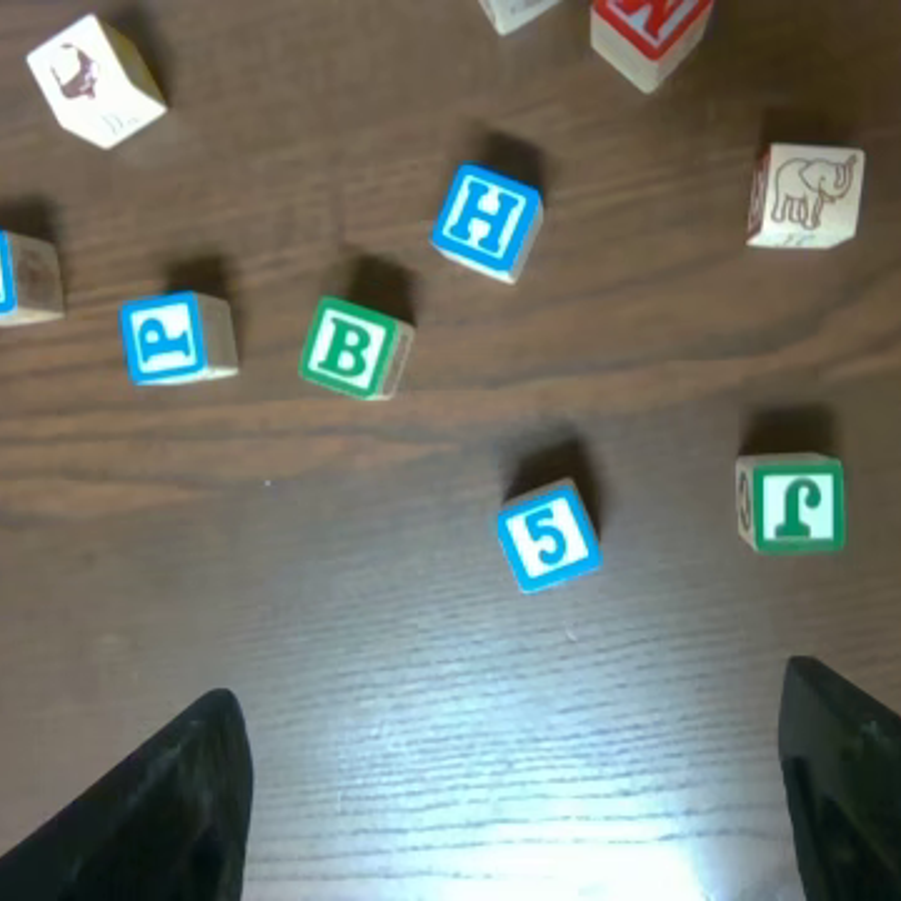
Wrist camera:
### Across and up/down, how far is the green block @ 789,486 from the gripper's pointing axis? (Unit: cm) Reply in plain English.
The sideways and vertical offset from the gripper's axis to the green block @ 789,486 is 10.0 cm right and 5.5 cm down.

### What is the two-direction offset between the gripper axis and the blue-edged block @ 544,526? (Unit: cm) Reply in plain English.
In the end effector's frame, pointing the fingers straight at the blue-edged block @ 544,526 calls for a shift of 1.8 cm right and 7.2 cm down.

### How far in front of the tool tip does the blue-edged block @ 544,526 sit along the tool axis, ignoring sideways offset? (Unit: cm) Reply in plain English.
For the fingertips to be even with the blue-edged block @ 544,526, the arm must advance 17.6 cm.

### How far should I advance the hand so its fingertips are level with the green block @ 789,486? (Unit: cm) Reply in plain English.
For the fingertips to be even with the green block @ 789,486, the arm must advance 17.4 cm.

